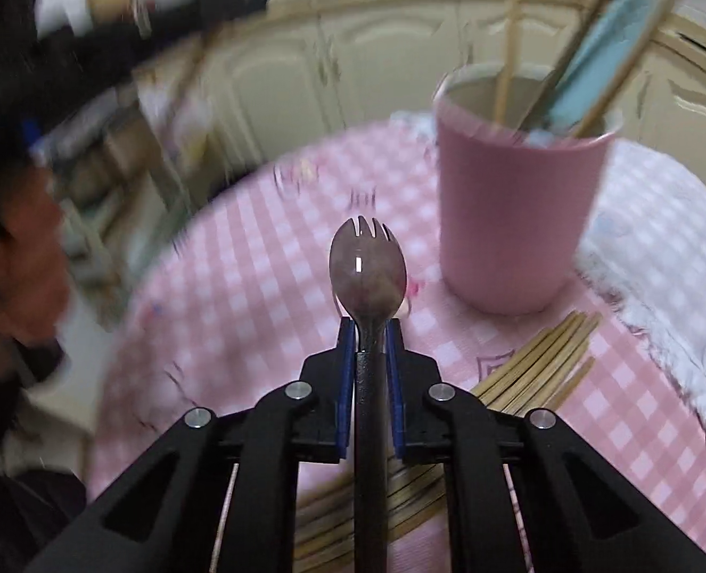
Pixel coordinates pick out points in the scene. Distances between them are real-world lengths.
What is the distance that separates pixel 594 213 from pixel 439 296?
0.454ft

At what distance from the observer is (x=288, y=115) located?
1025 millimetres

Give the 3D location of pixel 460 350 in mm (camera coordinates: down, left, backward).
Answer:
(35, -56, -165)

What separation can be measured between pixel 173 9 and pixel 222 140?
48.64 inches

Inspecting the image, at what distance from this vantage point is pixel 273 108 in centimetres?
100.1

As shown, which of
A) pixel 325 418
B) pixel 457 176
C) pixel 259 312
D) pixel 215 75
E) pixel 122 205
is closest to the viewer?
pixel 325 418

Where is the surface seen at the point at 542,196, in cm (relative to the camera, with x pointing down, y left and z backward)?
(-3.0, -6.7, -9.9)

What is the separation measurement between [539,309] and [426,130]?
0.687 ft

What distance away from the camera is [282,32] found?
768mm

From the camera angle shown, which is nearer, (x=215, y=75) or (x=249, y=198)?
(x=249, y=198)

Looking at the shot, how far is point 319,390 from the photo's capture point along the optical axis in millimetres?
87

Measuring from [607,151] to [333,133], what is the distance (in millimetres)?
1130

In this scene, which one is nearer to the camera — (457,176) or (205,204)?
(457,176)

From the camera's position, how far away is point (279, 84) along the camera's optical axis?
3.024ft

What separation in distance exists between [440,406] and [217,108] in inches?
49.10

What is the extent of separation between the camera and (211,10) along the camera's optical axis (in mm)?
78

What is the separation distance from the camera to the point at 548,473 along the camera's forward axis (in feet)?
0.167

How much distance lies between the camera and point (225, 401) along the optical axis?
175mm

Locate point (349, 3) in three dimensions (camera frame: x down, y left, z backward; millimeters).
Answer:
(-812, 25, -690)

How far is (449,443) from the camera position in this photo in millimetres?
69

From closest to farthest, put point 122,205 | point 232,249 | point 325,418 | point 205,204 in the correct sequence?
point 325,418, point 232,249, point 122,205, point 205,204

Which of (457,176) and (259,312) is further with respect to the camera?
(259,312)
